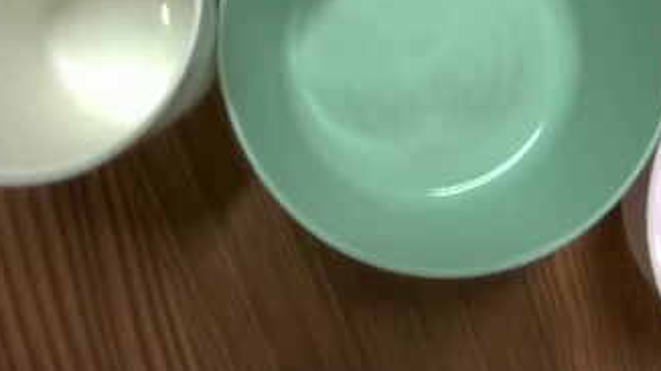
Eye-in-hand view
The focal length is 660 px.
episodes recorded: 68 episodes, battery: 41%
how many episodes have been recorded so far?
68 episodes have been recorded so far.

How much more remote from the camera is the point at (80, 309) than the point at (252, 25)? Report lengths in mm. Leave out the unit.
37

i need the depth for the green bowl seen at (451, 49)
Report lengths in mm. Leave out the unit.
212

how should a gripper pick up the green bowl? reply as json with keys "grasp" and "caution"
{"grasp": "pinch the rim on the side facing the open table, with one finger inside and one outside", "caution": "go slowly and avoid bumping the white bowl right next to it"}

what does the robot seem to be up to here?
it's probably getting ready to pick up or move one of the bowls on the table, though nothing is being gripped in view.

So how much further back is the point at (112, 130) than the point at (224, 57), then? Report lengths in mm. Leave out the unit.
48

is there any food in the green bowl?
no, it looks empty

